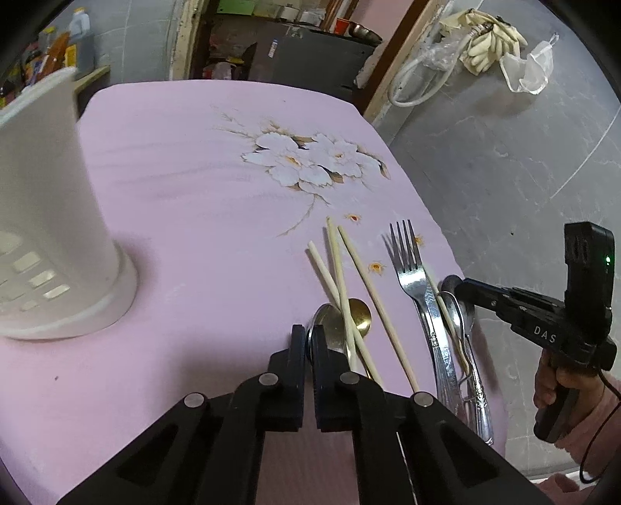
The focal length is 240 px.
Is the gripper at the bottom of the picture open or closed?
Nearly closed

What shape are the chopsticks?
They are long, thin and straight, like slender rods.

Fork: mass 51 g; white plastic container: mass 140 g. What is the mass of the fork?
51 g

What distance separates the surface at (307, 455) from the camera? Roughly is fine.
approximately 10 centimetres

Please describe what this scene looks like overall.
A pink table surface with a white flower design holds chopsticks, a fork, spoons and a white plastic container with holes in its side. A black gripper reaches in from the bottom, and a hand on the right holds another black gripper device. Grey tiled walls, a hanging bunch of bananas and some bottles can be seen around the table.

